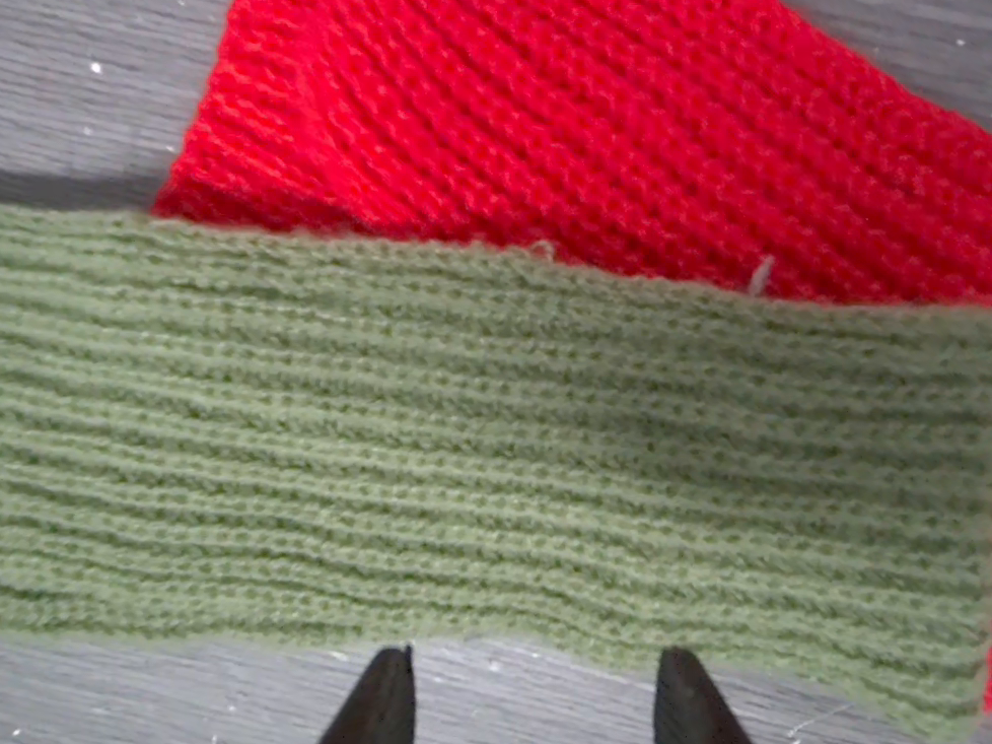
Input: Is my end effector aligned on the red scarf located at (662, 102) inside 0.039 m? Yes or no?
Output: no
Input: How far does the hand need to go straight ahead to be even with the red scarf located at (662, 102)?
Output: about 8.5 cm
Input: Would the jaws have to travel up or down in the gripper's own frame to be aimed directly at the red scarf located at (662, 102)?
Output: up
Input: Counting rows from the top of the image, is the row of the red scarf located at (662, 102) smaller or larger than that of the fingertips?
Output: smaller
